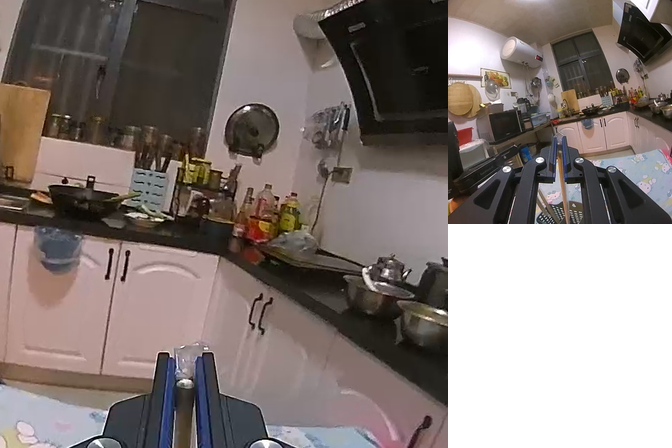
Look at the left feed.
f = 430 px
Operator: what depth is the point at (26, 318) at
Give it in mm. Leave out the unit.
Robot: 1507
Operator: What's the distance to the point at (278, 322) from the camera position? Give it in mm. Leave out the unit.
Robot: 1254
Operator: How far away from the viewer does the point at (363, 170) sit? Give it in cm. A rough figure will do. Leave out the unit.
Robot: 187
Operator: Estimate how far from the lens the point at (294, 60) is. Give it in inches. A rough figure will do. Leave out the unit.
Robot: 92
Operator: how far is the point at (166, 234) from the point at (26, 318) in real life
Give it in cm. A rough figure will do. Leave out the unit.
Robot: 66
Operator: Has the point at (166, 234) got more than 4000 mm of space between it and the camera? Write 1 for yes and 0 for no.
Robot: 0
